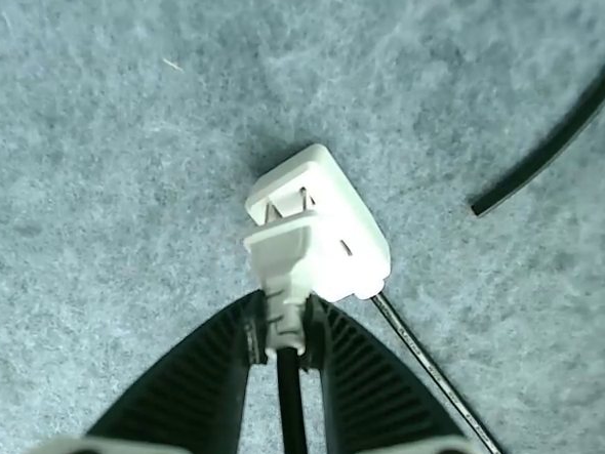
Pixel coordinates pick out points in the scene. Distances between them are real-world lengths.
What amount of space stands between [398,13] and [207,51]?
60 mm

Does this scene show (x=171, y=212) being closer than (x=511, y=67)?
No

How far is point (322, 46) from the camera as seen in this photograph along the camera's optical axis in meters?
0.141

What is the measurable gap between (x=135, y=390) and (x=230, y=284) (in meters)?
0.101

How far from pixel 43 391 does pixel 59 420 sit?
2.0 cm

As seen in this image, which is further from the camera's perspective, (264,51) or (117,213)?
(117,213)

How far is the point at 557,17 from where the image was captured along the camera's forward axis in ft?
0.417

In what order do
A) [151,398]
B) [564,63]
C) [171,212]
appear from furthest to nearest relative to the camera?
[171,212] → [564,63] → [151,398]

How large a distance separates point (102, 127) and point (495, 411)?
0.628ft

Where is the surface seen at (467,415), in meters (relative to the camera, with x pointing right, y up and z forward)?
(0.070, -0.080, 0.195)

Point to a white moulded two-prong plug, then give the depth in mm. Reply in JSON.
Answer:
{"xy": [282, 257], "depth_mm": 118}

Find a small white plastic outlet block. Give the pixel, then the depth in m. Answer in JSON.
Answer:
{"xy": [332, 227], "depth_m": 0.146}

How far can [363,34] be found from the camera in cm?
13.7

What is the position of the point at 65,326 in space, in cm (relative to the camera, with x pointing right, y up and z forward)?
(-10.6, -4.4, 21.0)

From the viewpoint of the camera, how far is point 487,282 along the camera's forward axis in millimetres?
168

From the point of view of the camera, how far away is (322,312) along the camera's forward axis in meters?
0.114

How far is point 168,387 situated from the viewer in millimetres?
87

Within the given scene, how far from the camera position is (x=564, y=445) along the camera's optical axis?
0.648ft

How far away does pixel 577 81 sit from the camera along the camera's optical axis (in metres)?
0.133
